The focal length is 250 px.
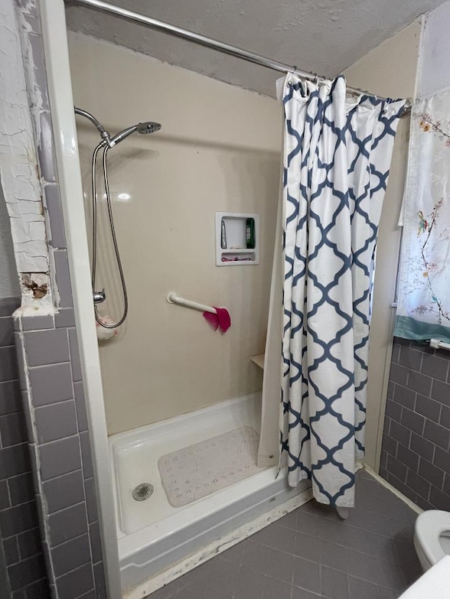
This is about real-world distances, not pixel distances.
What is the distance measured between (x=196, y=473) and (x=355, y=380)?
0.95 metres

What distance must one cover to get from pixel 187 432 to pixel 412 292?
1.50 metres

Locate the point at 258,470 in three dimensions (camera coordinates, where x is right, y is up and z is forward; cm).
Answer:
(18, -90, 131)

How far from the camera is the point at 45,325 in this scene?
2.07 ft

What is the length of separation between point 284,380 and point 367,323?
45cm

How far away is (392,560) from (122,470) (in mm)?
1292

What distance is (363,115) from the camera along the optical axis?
0.98 m

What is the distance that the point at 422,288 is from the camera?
1.09 meters

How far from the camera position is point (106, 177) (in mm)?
1216

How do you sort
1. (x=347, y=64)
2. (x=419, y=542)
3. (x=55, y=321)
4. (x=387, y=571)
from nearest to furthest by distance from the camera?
(x=55, y=321) < (x=419, y=542) < (x=387, y=571) < (x=347, y=64)

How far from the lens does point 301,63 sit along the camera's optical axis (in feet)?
4.34

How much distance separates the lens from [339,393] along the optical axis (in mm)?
997

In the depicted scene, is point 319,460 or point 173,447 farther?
point 173,447

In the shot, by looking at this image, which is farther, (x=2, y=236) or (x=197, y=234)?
(x=197, y=234)

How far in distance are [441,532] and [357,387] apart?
504 mm

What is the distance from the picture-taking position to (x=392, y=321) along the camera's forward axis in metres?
1.24

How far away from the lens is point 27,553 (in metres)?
0.78

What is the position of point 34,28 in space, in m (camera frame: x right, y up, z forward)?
(-0.41, 0.59, 0.55)

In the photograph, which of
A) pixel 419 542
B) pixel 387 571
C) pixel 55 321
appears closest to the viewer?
pixel 55 321

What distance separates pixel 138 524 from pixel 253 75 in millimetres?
2288

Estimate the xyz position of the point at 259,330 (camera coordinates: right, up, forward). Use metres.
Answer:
(0.26, -0.22, 1.83)

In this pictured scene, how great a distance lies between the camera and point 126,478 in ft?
4.36
